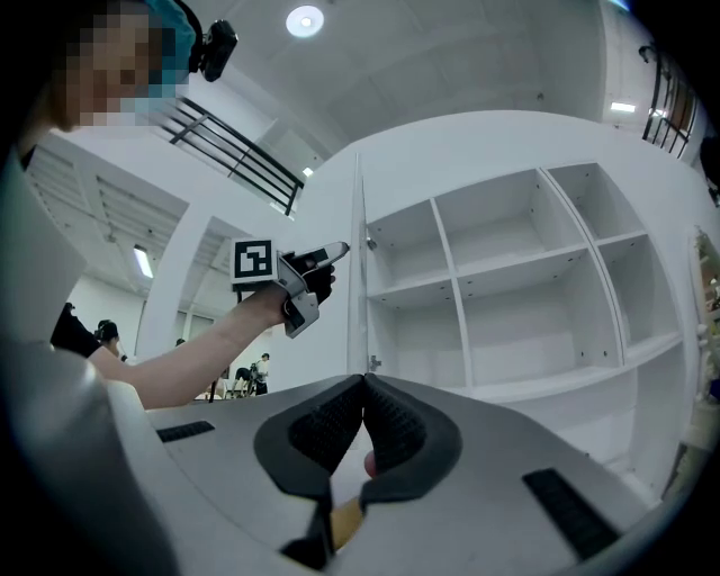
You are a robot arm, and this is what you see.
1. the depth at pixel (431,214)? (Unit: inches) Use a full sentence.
From where the picture was taken, pixel (431,214) is about 24.4 inches away.
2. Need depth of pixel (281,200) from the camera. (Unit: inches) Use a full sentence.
The estimated depth of pixel (281,200) from the camera is 78.4 inches.
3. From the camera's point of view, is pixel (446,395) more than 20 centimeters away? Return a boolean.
false
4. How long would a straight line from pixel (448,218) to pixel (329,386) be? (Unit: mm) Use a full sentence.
The Euclidean distance from pixel (448,218) to pixel (329,386) measures 754 millimeters.
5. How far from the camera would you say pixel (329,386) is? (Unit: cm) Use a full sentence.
Along the camera's viewing axis, pixel (329,386) is 8.9 centimeters out.
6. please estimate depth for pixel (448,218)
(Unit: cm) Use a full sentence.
Along the camera's viewing axis, pixel (448,218) is 64.1 centimeters out.
